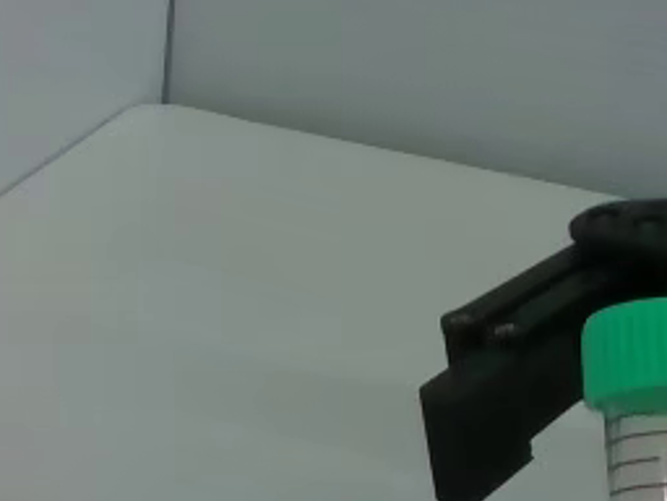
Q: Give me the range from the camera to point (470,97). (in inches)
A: Somewhere near 32.2 in.
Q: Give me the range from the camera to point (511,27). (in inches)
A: Somewhere near 31.5 in.
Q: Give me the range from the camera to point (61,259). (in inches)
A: Somewhere near 26.1 in.
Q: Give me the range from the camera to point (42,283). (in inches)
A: Somewhere near 25.2 in.
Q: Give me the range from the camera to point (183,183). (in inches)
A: Somewhere near 29.7 in.
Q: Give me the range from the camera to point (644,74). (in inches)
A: Somewhere near 31.2 in.
